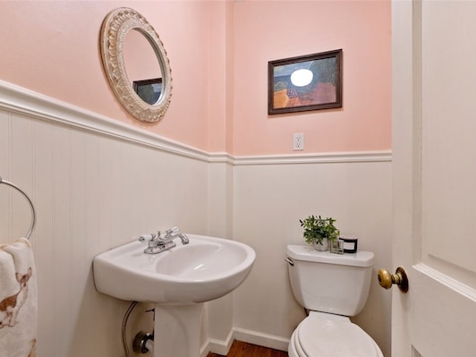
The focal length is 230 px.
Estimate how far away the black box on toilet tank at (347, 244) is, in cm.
132.3
